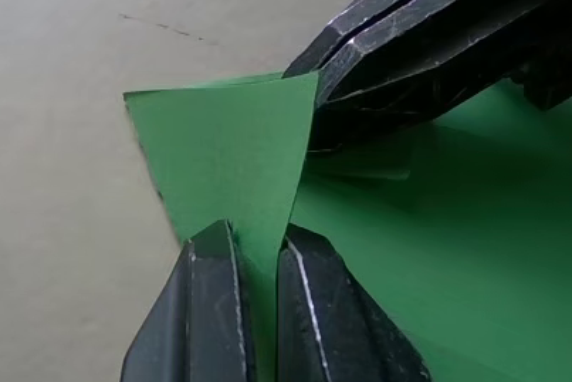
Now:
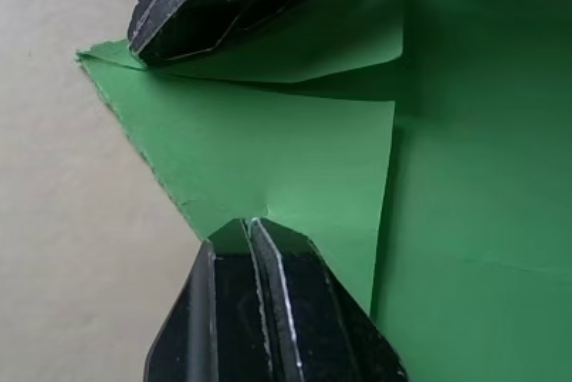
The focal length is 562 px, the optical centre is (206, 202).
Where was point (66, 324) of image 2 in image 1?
[66, 318]
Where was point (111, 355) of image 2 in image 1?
[98, 357]
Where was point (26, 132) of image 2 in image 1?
[80, 146]
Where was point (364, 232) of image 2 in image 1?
hidden
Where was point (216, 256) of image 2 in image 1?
on the gripper
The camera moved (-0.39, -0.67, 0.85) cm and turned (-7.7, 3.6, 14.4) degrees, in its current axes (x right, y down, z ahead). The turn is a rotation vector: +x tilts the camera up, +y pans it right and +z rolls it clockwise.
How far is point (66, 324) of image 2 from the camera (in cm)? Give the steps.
In image 1: (66, 318)
Lens distortion: small
With the camera's turn undone = (66, 318) rotated by (7.7, -3.6, -14.4) degrees = (56, 278)
Disparity in y = 278 - 324 = -46 px
Pixels from centre = 278 - 202 = 76 px
Depth = (focal length * move down - pixels from centre * move ahead) / disparity = (562 * (-0.67) - 76 * 0.85) / (-46) = (-376.54 - 64.6) / (-46) = -441.14 / (-46) = 9.6 cm
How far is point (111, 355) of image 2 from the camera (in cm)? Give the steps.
In image 1: (98, 357)
Lens distortion: small
With the camera's turn undone = (98, 357) rotated by (7.7, -3.6, -14.4) degrees = (97, 306)
Disparity in y = 306 - 355 = -49 px
Pixels from centre = 306 - 202 = 104 px
Depth = (focal length * move down - pixels from centre * move ahead) / disparity = (562 * (-0.67) - 104 * 0.85) / (-49) = (-376.54 - 88.4) / (-49) = -464.94 / (-49) = 9.5 cm
